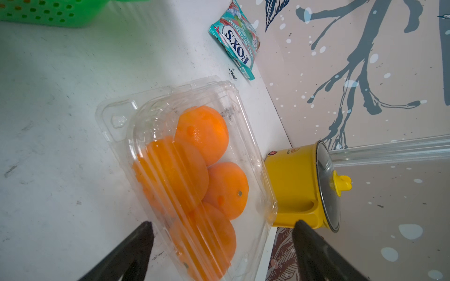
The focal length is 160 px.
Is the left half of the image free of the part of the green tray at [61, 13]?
no
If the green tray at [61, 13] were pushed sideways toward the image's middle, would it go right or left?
right
